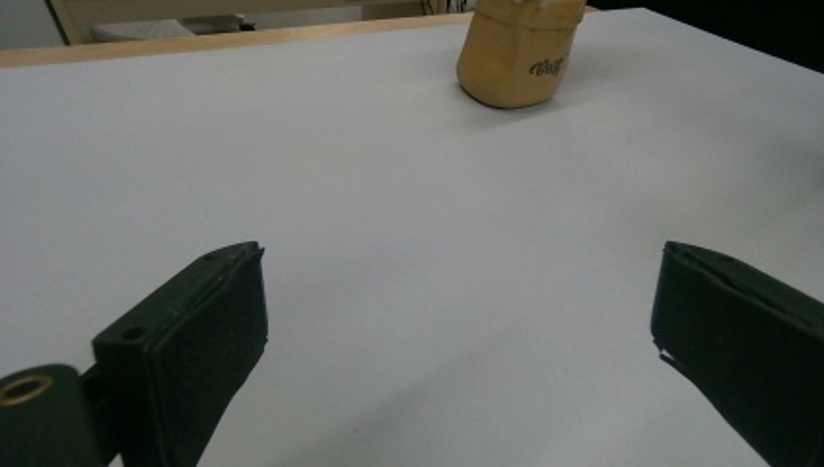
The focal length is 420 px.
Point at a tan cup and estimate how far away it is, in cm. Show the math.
Location: (514, 61)
Edge pixels: (470, 31), (566, 62)
Size in pixels = √((566 - 470)² + (62 - 31)²) = 101 px
Actual size ≈ 7.5 cm
Depth = focal length · actual size / size in pixels = 420 · 7.5 / 101 = 31.2 cm
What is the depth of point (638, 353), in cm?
16.9
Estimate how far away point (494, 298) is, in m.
0.183
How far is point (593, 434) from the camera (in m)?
0.142
